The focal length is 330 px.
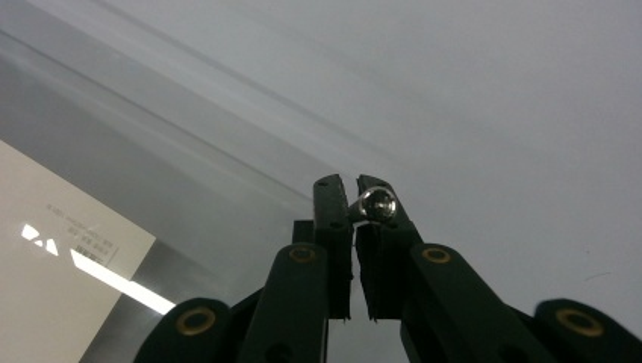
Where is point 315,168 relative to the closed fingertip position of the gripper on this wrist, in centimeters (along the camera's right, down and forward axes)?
(-1.1, -1.5, 5.2)

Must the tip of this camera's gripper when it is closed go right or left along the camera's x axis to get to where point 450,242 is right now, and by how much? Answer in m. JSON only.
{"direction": "right", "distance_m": 0.054}

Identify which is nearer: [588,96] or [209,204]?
[209,204]

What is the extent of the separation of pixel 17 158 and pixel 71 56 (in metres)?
0.059

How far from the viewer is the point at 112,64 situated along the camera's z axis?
17.2cm

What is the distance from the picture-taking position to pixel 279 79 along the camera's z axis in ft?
0.573

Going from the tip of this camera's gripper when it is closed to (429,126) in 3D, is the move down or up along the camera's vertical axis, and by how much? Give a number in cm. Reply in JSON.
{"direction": "up", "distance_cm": 3.8}

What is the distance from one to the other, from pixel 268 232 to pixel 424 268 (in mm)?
99

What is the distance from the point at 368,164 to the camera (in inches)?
6.52

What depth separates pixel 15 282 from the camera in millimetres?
146

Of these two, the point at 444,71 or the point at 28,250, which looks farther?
the point at 444,71

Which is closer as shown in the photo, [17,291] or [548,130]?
[17,291]

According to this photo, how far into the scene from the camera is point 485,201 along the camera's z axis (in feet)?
0.537

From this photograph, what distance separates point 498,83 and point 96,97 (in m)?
0.214

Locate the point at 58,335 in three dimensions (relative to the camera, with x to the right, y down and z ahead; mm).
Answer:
(-113, 66, 141)

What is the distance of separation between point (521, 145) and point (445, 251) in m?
0.129

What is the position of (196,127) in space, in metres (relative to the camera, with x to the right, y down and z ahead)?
(-0.063, -0.028, 0.166)

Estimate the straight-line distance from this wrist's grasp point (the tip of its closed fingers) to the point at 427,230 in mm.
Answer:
65

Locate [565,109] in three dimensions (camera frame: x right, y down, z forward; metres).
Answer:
(0.134, -0.040, 0.178)

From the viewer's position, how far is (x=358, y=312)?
148 millimetres

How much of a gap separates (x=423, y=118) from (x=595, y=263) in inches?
4.32

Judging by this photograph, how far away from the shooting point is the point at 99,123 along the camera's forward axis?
164mm

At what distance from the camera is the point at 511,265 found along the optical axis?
0.157 m

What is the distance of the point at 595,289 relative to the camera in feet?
0.513
